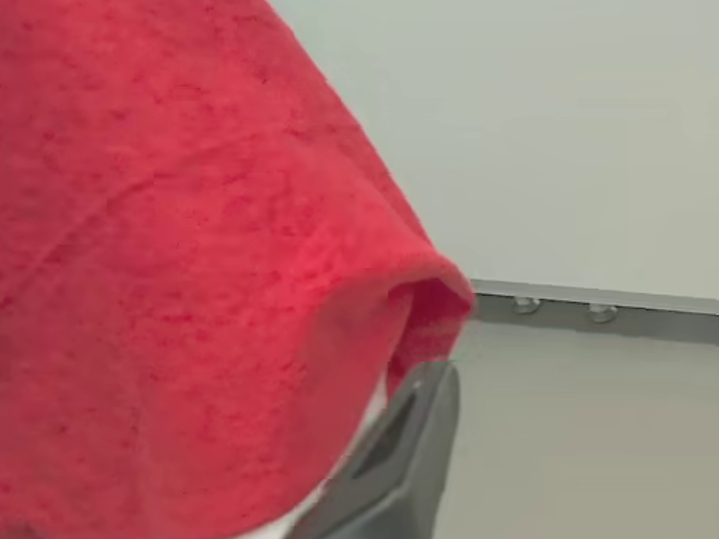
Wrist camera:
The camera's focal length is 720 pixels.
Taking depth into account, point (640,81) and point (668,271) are 8 in apart.
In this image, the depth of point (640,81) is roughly 23 in.
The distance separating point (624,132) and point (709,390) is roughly 10 in.
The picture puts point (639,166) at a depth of 25 in.
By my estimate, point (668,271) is 26 in from the camera.
